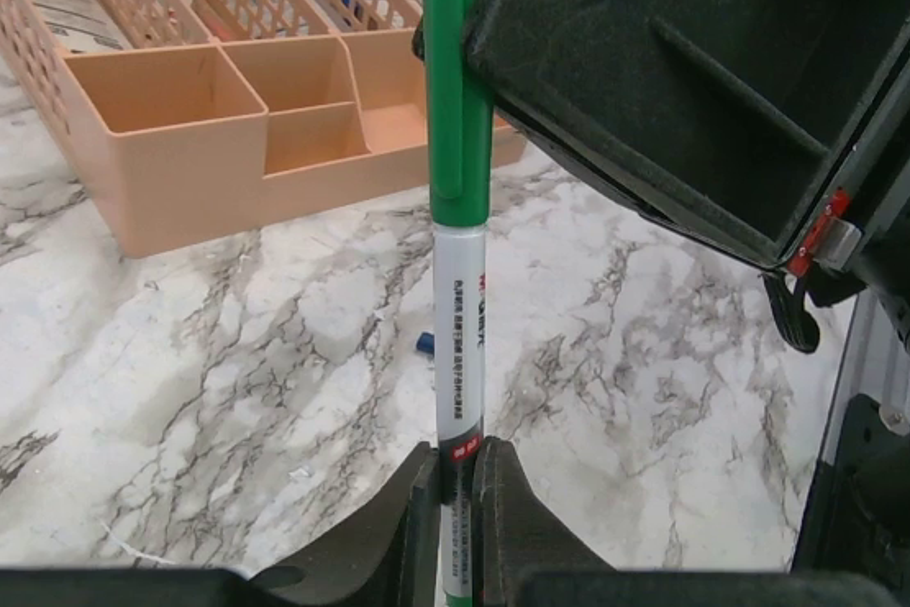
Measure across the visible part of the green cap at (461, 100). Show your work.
Physical span ≈ 1.0 cm
Edge pixels: (428, 99), (492, 101)
Span in the image = √((492 - 428)² + (101 - 99)²) = 64 px
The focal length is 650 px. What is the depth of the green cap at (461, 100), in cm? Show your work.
Depth = focal length · physical span / span in the image = 650 · 1.0 / 64 = 10.2 cm
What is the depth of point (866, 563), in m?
0.42
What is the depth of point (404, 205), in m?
0.48
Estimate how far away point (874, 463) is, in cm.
44.5
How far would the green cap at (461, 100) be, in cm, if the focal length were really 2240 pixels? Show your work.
Depth = focal length · physical span / span in the image = 2240 · 1.0 / 64 = 35.0 cm
